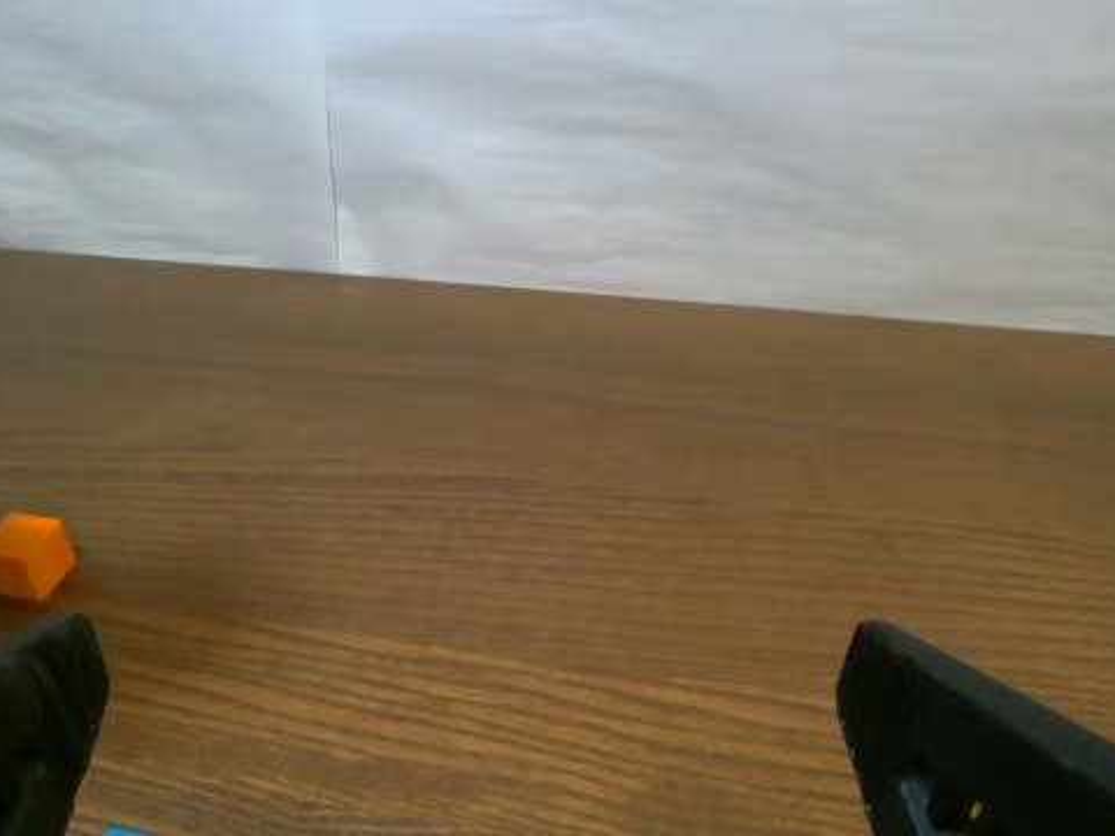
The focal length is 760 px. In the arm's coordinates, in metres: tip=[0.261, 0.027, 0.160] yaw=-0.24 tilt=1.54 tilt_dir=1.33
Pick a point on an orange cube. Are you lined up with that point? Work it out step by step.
Orange cube: at (22, 553)
Going straight down, the gripper lands: below the image
Offset right in the image ≈ -0.197 m
Offset up in the image ≈ 0.183 m
Image right, in the arm's axes = (cos(yaw), sin(yaw)) = (cos(-0.24), sin(-0.24)) = (0.971, -0.238)
Image up, in the arm's axes = (-sin(yaw), cos(yaw)) = (0.238, 0.971)
Move = offset right * image right + offset up * image up = -0.197 * (0.971, -0.238) + 0.183 * (0.238, 0.971) = (-0.148, 0.225) m
New position = tip + move = (0.261, 0.027) + (-0.148, 0.225) = (0.113, 0.252) m
Length of the move = sqrt((-0.148)^2 + 0.225^2) = 0.269 m
Lined up (within 0.02 m)? 0.269 >= 0.02, so no
